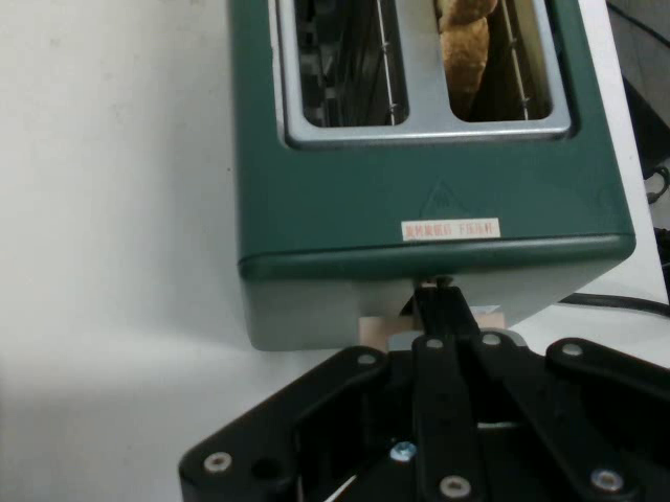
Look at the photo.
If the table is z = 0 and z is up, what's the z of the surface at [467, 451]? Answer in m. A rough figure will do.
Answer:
0.22 m.
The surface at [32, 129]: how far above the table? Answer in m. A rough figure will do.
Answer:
0.00 m.
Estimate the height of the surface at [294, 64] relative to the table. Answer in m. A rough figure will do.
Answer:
0.15 m.
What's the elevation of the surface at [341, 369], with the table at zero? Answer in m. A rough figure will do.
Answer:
0.19 m.
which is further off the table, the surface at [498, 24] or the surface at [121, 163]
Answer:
The surface at [498, 24].
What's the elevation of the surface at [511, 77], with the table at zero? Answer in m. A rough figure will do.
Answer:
0.13 m.
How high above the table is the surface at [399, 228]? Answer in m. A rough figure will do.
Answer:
0.15 m.
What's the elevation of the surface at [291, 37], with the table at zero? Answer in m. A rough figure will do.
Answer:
0.15 m.
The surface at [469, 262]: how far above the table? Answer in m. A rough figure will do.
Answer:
0.15 m.
